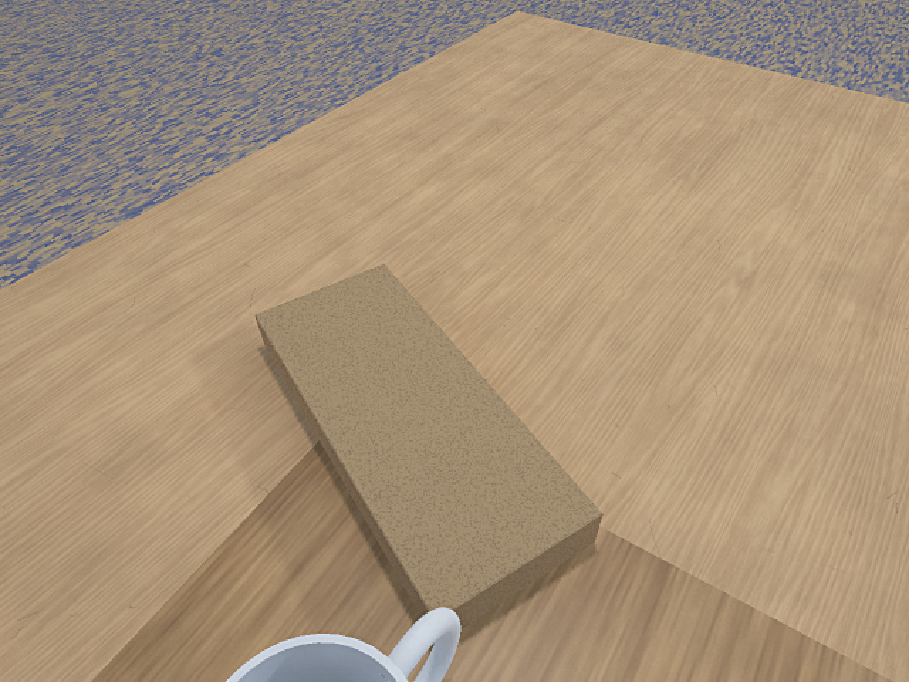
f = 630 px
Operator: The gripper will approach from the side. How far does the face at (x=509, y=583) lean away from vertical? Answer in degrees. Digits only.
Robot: 1
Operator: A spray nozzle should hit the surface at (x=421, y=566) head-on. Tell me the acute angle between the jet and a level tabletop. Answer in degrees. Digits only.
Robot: 90
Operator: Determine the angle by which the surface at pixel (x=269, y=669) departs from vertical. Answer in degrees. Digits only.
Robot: 0
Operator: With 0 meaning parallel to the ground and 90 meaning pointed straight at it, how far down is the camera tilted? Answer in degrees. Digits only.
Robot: 46
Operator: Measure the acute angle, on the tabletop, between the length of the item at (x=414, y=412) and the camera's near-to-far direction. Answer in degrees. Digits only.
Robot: 31
